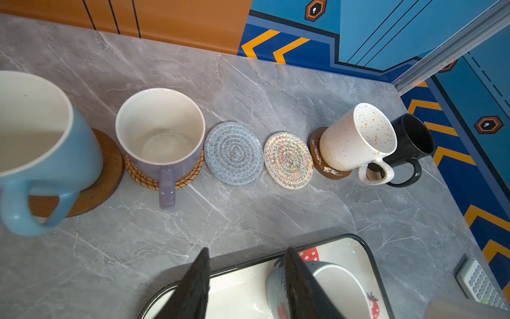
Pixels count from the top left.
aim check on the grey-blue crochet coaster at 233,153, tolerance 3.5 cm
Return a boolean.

false

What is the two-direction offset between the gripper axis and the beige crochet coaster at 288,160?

right 7.8 cm; down 6.8 cm

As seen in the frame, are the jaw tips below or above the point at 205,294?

above

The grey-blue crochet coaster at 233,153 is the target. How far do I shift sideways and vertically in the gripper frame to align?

left 2.2 cm; down 4.3 cm

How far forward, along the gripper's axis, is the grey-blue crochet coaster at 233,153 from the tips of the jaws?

21.1 cm

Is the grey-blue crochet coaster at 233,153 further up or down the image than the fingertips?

up

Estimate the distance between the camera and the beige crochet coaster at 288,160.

33.4 cm

